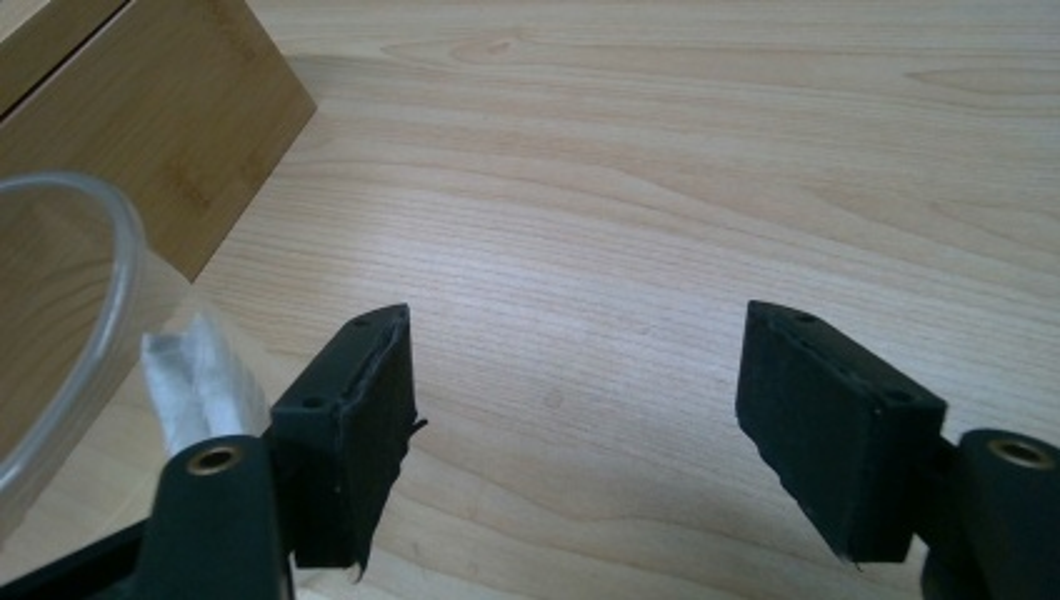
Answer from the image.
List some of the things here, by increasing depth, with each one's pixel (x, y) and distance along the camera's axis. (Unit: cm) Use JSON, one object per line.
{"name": "white tissue", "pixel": [198, 388], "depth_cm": 10.7}
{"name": "wooden box", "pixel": [188, 106], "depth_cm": 19.3}

